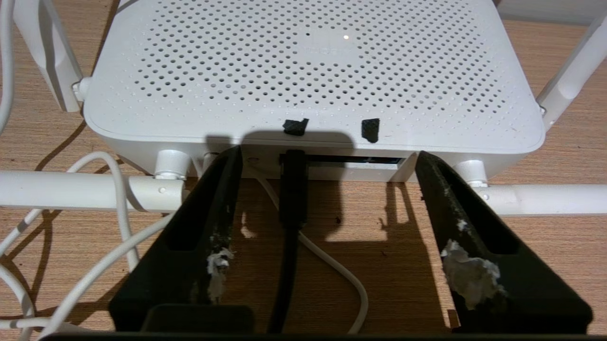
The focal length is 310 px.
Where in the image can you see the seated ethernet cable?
[294, 189]

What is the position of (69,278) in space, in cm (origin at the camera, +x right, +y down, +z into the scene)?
(-9.8, 4.3, 12.7)

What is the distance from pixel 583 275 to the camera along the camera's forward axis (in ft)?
0.502

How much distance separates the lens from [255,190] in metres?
0.155

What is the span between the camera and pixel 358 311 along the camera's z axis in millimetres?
132

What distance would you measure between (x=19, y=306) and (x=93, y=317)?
28 mm

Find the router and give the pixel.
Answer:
[313,71]

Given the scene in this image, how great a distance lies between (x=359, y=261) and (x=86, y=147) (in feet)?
0.482

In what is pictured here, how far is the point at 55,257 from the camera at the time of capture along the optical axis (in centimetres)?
13.0

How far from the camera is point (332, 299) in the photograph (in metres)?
0.134

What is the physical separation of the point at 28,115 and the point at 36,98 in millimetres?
11

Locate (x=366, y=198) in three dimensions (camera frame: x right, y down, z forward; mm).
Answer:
(31, 12, 155)

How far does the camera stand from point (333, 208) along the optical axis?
0.152 metres

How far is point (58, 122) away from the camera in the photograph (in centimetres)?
15.9

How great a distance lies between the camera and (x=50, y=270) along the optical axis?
12.7 centimetres

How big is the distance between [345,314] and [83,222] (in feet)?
0.407
